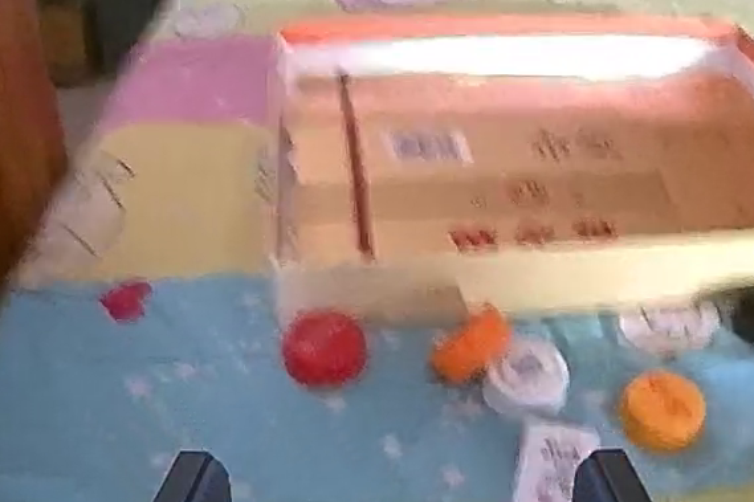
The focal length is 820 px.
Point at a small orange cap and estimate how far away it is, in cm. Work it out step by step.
Location: (468, 347)
Opposite edges: (441, 379), (503, 316)
Apparent size = √((503 − 441)² + (379 − 316)²) = 88 px
Physical size ≈ 3.1 cm
Distance = focal length × physical size / apparent size = 820 × 3.1 / 88 = 28.9 cm
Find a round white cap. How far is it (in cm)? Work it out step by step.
Location: (528, 376)
Opposite edges: (487, 371), (569, 381)
Apparent size = √((569 − 487)² + (381 − 371)²) = 83 px
Physical size ≈ 2.9 cm
Distance = focal length × physical size / apparent size = 820 × 2.9 / 83 = 28.7 cm
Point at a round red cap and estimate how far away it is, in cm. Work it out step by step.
Location: (325, 350)
Opposite edges: (280, 349), (367, 349)
Apparent size = 367 − 280 = 87 px
Physical size ≈ 3.1 cm
Distance = focal length × physical size / apparent size = 820 × 3.1 / 87 = 29.2 cm
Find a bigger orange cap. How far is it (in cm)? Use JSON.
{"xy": [663, 409], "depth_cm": 26.7}
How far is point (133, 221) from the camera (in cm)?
35.9
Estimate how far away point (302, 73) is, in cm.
47.8
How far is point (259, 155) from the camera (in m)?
0.410
